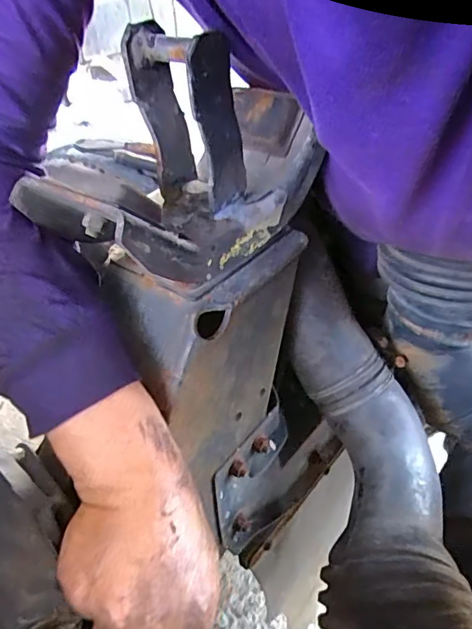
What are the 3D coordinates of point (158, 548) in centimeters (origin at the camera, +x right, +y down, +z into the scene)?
(-4.3, 13.0, 27.6)

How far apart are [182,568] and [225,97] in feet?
0.902

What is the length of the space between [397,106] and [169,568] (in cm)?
26.8

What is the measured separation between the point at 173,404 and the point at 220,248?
0.109m

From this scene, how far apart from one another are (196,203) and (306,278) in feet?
0.421

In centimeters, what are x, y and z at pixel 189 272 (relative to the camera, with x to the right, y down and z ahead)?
(-2.8, -2.5, 29.7)

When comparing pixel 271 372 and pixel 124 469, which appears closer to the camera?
pixel 124 469

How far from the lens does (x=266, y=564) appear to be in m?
0.551

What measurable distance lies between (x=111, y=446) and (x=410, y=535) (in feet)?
0.801

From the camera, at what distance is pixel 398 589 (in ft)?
1.175

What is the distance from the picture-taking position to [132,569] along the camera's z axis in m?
0.268

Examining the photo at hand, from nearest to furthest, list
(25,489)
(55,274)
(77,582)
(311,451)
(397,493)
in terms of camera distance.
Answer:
(77,582)
(55,274)
(25,489)
(397,493)
(311,451)

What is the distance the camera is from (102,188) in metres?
0.264

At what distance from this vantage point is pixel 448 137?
24.4 cm

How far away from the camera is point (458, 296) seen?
0.401m

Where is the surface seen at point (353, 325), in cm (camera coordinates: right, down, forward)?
(10.6, 1.0, 44.8)

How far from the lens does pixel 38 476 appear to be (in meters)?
0.362

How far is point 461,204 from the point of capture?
29.6 centimetres

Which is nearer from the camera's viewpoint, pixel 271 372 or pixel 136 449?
pixel 136 449

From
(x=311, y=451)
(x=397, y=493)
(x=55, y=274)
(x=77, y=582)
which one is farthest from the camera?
(x=311, y=451)

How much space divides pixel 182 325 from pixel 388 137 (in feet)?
0.543

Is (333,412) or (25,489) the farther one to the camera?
(333,412)

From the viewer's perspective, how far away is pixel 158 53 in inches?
11.54
